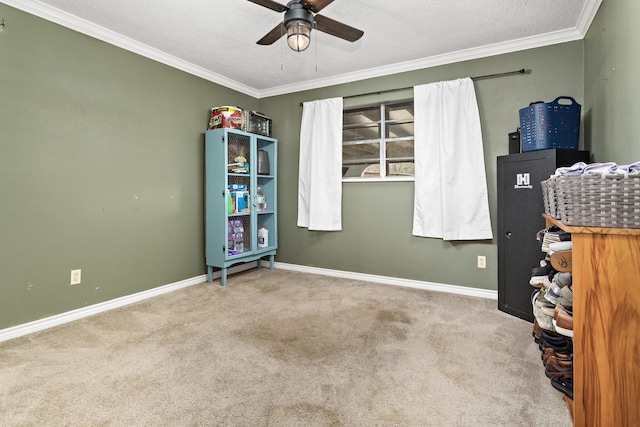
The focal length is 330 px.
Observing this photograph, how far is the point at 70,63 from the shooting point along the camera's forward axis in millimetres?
2713

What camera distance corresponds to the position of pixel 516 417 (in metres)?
1.52

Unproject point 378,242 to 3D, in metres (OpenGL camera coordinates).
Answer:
(0.68, -0.34, -3.87)

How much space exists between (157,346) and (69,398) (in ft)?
1.92

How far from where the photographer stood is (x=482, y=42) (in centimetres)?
315

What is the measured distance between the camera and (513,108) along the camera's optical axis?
3172mm

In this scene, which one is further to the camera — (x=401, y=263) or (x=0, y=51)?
(x=401, y=263)

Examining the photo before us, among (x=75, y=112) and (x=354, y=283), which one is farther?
(x=354, y=283)

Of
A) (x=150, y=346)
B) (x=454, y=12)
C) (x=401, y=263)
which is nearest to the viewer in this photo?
(x=150, y=346)

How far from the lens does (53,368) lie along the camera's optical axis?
195 centimetres

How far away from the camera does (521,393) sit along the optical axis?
5.57 feet

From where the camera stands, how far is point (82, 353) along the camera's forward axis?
84.2 inches

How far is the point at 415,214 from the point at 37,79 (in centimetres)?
352

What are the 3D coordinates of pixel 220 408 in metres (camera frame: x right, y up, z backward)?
(-0.48, -0.93, -1.58)

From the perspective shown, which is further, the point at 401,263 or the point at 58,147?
the point at 401,263

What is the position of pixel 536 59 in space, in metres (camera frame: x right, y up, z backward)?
(2.00, 1.42, -3.06)

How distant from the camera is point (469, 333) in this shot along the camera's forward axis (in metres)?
2.44

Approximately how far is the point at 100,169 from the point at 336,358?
255 centimetres

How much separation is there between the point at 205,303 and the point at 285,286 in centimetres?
90

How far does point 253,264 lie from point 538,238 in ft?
11.0

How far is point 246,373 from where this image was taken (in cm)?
190

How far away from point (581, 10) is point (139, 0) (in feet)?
11.1

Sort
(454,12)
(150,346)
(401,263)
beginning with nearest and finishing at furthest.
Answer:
1. (150,346)
2. (454,12)
3. (401,263)
